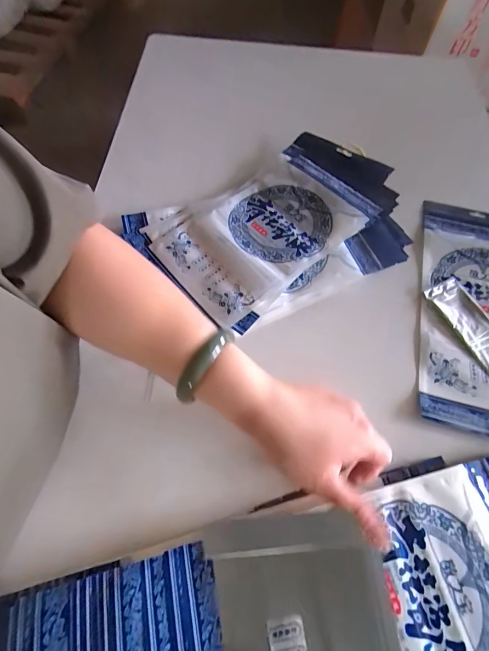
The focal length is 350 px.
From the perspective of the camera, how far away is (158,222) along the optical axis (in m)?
0.440

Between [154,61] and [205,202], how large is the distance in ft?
1.880

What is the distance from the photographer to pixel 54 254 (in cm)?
26.3

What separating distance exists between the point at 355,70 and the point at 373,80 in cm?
5.3

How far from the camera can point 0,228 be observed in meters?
0.228

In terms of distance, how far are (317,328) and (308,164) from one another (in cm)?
23.6

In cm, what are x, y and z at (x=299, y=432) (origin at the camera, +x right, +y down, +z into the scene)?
(4.0, 7.5, 25.4)

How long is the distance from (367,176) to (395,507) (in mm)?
391

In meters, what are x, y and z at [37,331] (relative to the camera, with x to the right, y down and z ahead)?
(-0.149, 0.003, 0.262)

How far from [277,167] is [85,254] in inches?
12.12

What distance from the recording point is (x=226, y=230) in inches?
16.58

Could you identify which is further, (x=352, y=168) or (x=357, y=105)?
(x=357, y=105)

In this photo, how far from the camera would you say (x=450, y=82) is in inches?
27.20

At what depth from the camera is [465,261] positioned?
0.432m

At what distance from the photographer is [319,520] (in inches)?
8.09

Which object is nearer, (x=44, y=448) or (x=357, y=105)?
(x=44, y=448)

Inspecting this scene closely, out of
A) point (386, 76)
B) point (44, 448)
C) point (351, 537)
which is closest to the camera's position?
point (351, 537)

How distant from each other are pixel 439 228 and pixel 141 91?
824mm

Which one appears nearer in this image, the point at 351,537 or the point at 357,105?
the point at 351,537

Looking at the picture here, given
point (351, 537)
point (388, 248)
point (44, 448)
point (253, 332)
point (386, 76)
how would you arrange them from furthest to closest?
point (386, 76)
point (388, 248)
point (253, 332)
point (44, 448)
point (351, 537)

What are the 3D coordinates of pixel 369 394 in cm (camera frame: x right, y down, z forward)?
(13.1, 7.1, 36.9)

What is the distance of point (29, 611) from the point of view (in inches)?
10.41

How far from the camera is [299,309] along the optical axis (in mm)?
402
